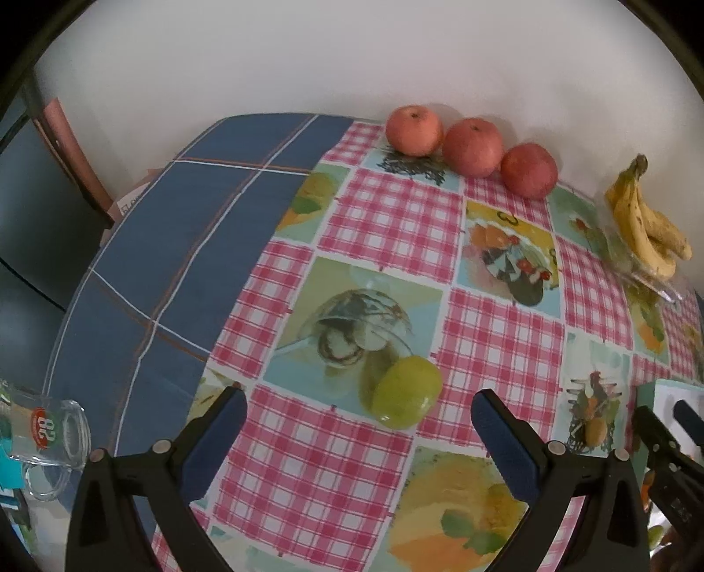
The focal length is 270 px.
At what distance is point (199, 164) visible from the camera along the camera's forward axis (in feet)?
0.98

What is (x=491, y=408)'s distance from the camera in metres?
0.09

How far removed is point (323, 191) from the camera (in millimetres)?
252

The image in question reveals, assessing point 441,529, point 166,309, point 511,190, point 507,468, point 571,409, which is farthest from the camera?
point 511,190

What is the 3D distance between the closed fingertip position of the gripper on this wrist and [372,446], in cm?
6.7

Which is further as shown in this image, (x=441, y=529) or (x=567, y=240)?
(x=567, y=240)

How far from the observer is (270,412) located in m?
0.17

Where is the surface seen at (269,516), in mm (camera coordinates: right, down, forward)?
(-60, 145, 141)

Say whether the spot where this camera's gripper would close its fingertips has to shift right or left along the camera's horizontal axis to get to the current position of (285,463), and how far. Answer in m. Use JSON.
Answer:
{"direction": "left", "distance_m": 0.048}

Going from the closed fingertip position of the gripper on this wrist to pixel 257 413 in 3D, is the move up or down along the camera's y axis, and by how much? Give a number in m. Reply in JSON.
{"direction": "down", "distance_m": 0.039}

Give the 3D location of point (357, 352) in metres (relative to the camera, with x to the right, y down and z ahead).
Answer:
(0.001, 0.030, 0.192)

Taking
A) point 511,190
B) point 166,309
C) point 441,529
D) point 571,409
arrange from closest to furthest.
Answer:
point 441,529 < point 571,409 < point 166,309 < point 511,190

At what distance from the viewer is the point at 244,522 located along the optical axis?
0.14 meters

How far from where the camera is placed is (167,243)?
23.9 centimetres

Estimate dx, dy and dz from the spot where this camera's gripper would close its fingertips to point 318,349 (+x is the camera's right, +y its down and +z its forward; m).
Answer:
(-0.027, -0.006, 0.062)

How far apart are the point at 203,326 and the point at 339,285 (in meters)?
0.12

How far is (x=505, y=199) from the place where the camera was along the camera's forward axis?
10.23 inches

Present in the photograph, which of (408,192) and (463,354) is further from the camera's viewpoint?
(408,192)

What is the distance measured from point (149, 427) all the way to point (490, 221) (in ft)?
1.21

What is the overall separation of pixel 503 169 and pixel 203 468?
1.174 ft

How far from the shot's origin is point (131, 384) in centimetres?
17.6

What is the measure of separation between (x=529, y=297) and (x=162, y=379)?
0.33 m

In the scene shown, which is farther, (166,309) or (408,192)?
(408,192)

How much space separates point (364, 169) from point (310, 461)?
280 millimetres

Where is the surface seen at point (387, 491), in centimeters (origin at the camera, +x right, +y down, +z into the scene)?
(2.1, 12.2, 15.1)

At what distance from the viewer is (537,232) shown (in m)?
0.24

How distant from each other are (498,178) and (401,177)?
13.3 centimetres
